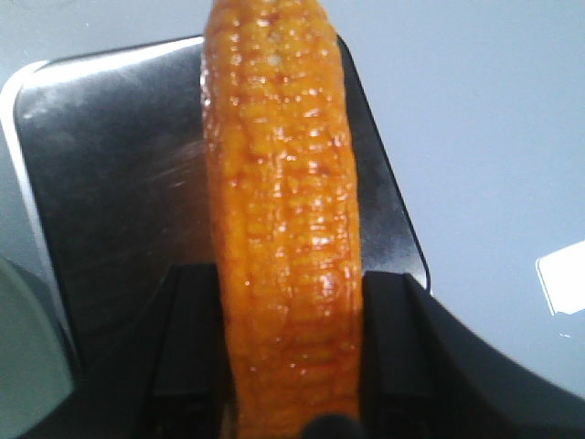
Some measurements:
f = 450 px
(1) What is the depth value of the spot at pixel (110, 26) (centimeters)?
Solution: 20.8 centimetres
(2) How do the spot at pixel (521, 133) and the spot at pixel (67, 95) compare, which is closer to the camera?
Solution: the spot at pixel (67, 95)
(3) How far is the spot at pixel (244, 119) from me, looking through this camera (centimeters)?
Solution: 10.0 centimetres
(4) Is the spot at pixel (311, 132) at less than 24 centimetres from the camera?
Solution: yes
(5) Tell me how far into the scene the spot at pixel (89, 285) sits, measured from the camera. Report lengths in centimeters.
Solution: 15.3 centimetres
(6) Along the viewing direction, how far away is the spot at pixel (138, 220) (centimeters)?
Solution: 16.1 centimetres
